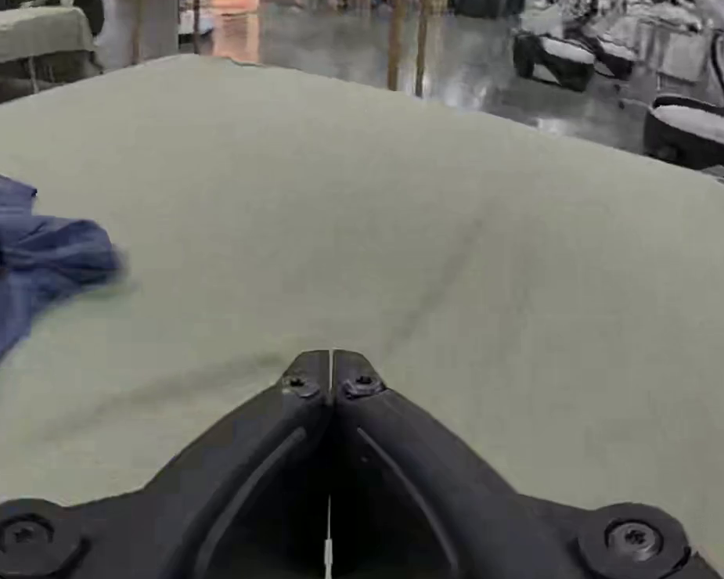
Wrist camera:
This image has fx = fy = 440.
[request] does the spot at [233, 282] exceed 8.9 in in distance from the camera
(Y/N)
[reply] Y
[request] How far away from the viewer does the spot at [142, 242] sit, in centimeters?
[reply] 43.8 cm
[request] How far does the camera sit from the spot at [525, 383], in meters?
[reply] 0.351 m
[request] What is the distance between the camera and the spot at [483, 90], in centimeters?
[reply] 295.6 cm
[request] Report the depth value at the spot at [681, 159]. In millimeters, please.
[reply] 1855 mm
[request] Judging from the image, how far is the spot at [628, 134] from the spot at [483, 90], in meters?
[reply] 1.115 m
